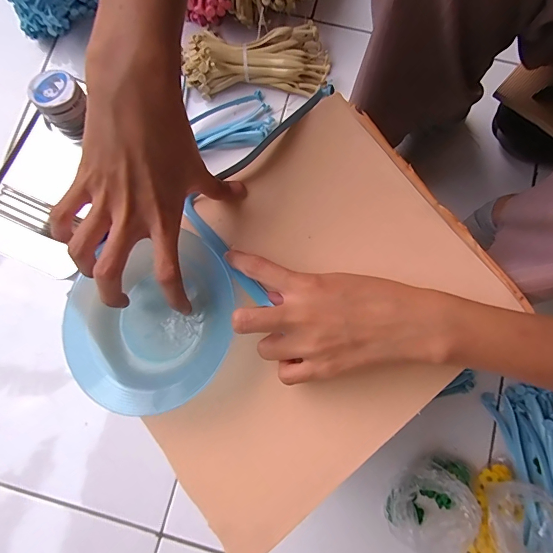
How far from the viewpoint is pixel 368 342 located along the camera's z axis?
9.33 inches

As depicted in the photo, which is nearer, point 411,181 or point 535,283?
point 535,283

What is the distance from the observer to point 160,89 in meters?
0.205

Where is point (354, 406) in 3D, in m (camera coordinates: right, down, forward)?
(0.059, 0.096, 0.276)

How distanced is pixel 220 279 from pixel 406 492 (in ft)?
1.161

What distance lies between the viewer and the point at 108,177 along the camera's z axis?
0.233 m

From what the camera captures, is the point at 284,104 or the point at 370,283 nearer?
the point at 370,283

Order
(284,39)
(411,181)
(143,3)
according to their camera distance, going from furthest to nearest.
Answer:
(284,39)
(411,181)
(143,3)

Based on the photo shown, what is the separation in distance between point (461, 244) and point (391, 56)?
169mm

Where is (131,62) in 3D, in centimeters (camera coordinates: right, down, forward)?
(-7.6, -11.2, 19.4)

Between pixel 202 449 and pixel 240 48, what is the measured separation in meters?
0.541

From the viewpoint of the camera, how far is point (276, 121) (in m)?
0.572

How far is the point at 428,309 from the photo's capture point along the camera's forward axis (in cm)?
23.0

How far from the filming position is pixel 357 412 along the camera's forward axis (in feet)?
0.901

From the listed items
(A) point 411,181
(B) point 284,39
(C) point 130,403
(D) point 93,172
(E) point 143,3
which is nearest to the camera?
(E) point 143,3

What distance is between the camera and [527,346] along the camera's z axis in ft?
0.713

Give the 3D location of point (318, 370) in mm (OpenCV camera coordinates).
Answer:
(28, 62, 247)

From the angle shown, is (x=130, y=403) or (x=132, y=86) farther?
(x=130, y=403)

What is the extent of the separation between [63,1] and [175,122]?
1.669ft

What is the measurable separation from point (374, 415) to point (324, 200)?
17.1cm

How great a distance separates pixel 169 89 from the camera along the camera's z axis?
20.8cm

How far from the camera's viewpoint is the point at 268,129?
0.563 meters

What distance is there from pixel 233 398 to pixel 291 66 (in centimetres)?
48.5
